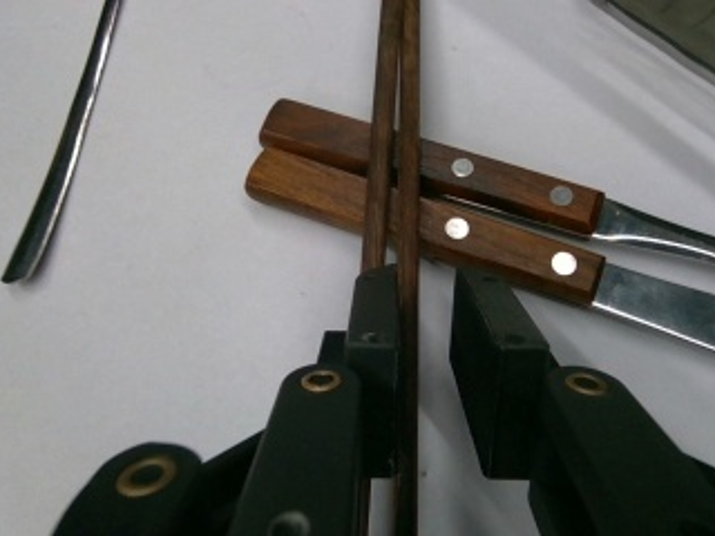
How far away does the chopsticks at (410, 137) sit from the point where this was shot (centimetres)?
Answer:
13.3 cm
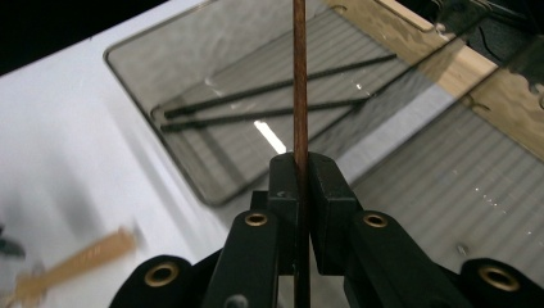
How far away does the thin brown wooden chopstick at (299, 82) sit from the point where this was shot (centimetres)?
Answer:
9.9 cm
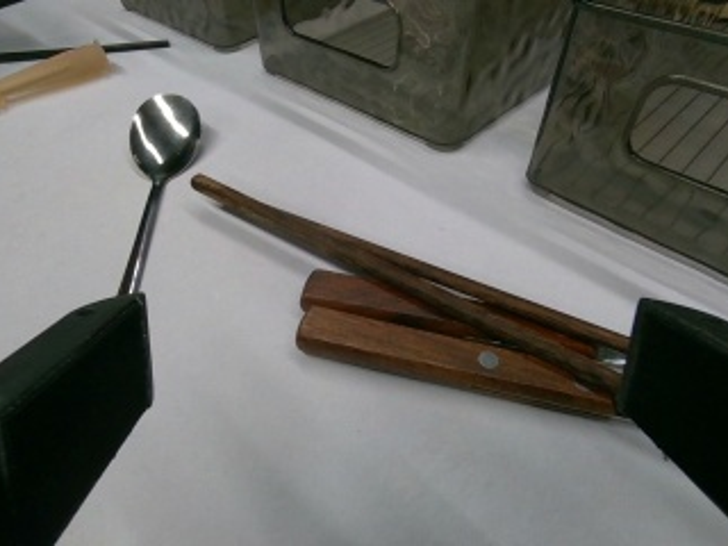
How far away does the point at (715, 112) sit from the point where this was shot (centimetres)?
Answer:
25.4 cm
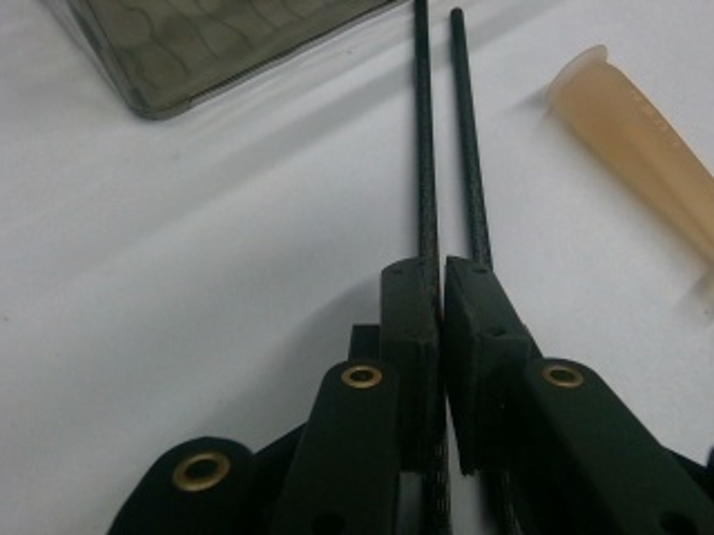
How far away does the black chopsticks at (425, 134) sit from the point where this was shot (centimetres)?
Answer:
13.9 cm
